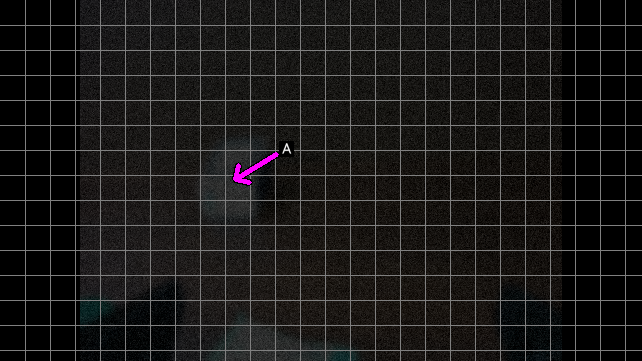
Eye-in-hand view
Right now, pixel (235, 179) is 404mm from the gripper tips.
